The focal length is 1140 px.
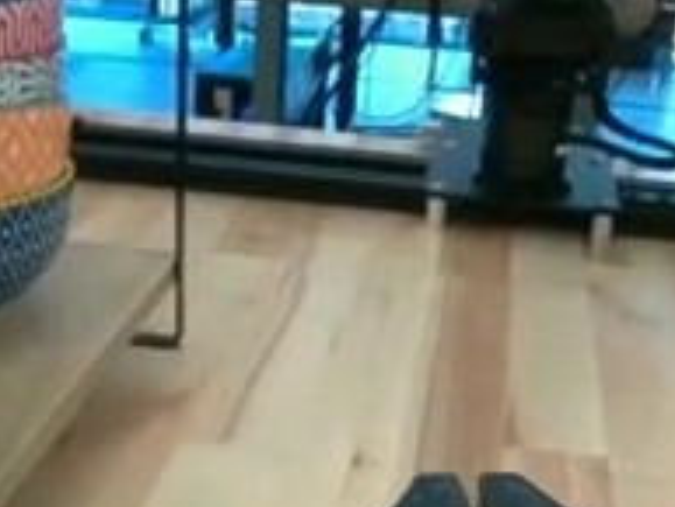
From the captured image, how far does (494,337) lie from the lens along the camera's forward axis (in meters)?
0.580

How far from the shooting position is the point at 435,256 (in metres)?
0.688

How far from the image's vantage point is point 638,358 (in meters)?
0.568

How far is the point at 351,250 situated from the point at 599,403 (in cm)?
21.8

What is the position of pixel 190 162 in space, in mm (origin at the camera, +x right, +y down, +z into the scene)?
(-101, -61, 789)

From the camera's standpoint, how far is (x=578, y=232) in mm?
750

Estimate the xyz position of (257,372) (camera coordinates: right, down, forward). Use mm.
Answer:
(-37, 56, 526)

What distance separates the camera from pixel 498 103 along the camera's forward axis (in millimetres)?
747

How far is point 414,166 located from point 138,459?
0.414m

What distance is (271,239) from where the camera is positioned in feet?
2.277

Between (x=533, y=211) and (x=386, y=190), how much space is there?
0.331 ft

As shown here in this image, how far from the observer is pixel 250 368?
529mm

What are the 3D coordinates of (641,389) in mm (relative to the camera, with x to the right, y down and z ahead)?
(146, 66, 538)

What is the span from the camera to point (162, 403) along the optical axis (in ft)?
1.607

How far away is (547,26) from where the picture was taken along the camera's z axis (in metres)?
0.707
